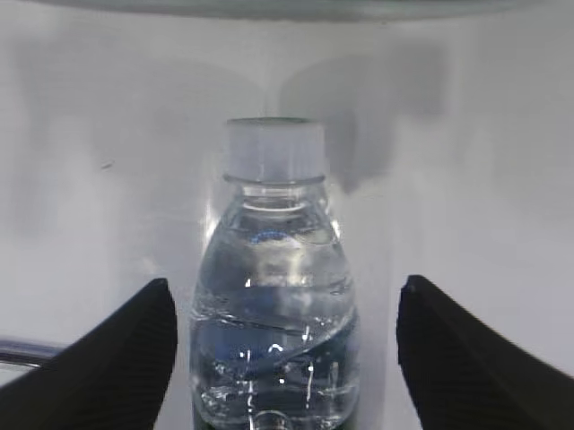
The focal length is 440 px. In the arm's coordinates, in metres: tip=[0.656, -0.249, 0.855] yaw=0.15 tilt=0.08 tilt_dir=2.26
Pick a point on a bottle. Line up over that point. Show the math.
Bottle: pixel (273, 304)
Going straight down, the gripper lands at: (285, 264)
Error right in the picture ≈ -0.003 m
Error up in the picture ≈ -0.012 m
Picture right, in the arm's axes = (cos(yaw), sin(yaw)) = (cos(0.15), sin(0.15)) = (0.989, 0.149)
Picture up, in the arm's axes = (-sin(yaw), cos(yaw)) = (-0.149, 0.989)
Move = error right × picture right + error up × picture up = -0.003 × (0.989, 0.149) + (-0.012) × (-0.149, 0.989) = (-0.001, -0.012) m
Target = tip + move = (0.656, -0.249) + (-0.001, -0.012) = (0.655, -0.261) m
Distance to move = √((-0.001)² + (-0.012)²) = 0.012 m
Lined up already (within 0.02 m)? 0.012 < 0.02, so yes
